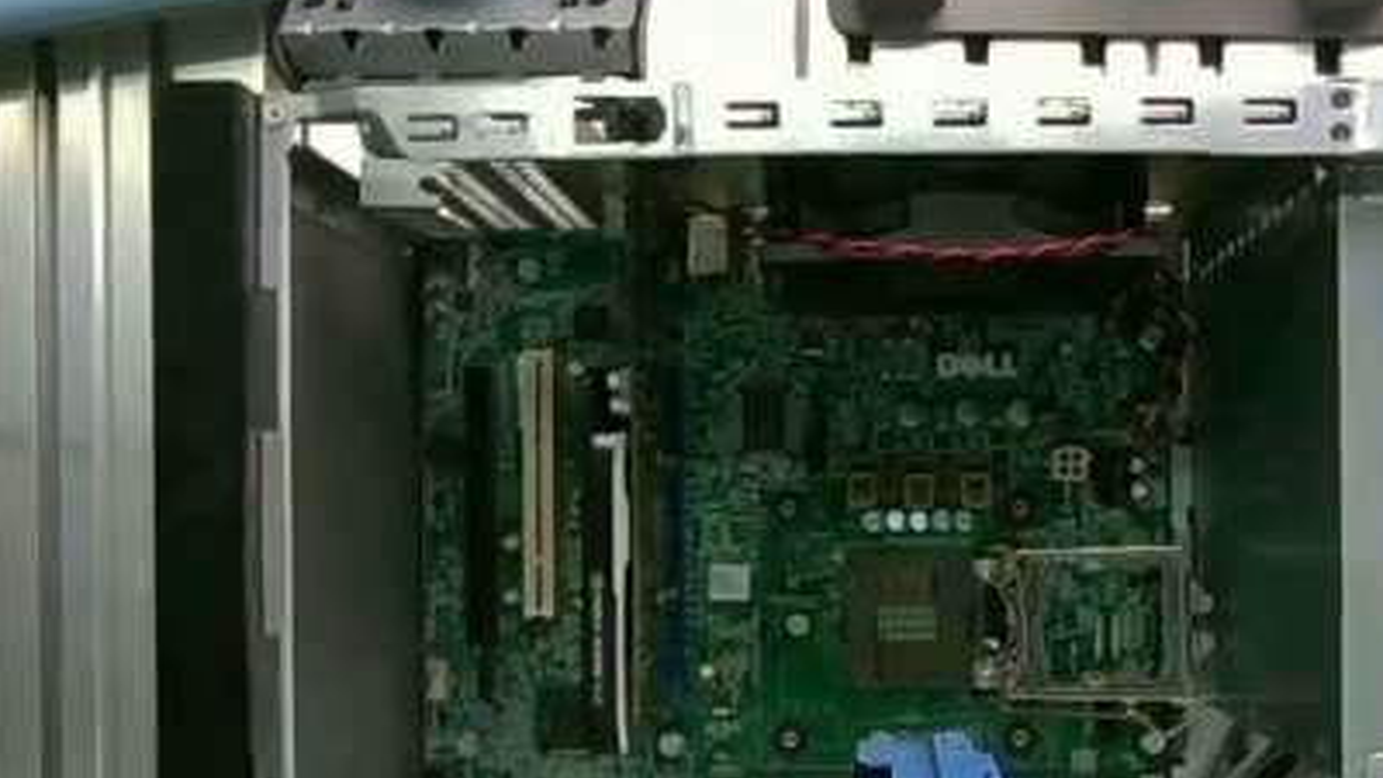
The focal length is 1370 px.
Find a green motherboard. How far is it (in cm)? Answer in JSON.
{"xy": [745, 537], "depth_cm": 44.5}
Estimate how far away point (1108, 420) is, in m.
0.444
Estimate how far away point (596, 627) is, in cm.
37.4
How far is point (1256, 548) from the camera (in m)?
0.372
